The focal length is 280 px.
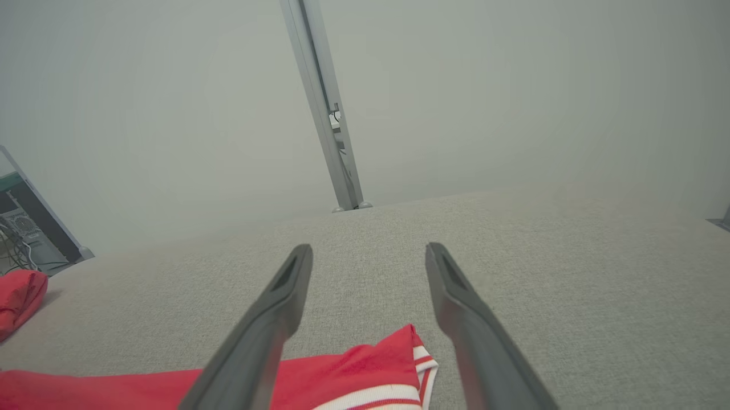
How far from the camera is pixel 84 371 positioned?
262 mm

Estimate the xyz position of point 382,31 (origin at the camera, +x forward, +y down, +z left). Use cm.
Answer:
(57.0, -35.1, -4.0)

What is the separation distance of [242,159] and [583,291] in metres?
0.727

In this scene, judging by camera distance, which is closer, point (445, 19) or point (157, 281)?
point (157, 281)

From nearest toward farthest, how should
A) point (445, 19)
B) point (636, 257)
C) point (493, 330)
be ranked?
point (493, 330) < point (636, 257) < point (445, 19)

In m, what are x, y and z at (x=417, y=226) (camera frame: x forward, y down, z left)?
(0.375, 0.031, -0.072)

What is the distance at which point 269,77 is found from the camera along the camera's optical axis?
62.6 cm

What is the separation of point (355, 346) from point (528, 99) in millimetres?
618

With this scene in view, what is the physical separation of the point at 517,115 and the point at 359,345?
606 mm

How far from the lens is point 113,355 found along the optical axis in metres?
0.273

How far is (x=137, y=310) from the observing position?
0.332 metres

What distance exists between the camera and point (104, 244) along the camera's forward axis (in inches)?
35.50

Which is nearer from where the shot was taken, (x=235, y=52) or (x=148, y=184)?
(x=235, y=52)

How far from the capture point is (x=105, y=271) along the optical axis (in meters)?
0.472

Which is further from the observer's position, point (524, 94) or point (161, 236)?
point (161, 236)

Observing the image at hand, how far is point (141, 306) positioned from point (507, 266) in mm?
423

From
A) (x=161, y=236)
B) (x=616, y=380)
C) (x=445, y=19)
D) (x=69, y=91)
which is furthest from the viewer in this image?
(x=161, y=236)

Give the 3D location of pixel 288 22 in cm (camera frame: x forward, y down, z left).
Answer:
(56.7, -37.0, 15.3)

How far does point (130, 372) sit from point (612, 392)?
38.7 cm

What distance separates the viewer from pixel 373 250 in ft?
1.117

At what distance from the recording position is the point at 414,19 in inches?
21.73

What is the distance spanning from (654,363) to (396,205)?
32.1cm

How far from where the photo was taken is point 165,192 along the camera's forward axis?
792 millimetres
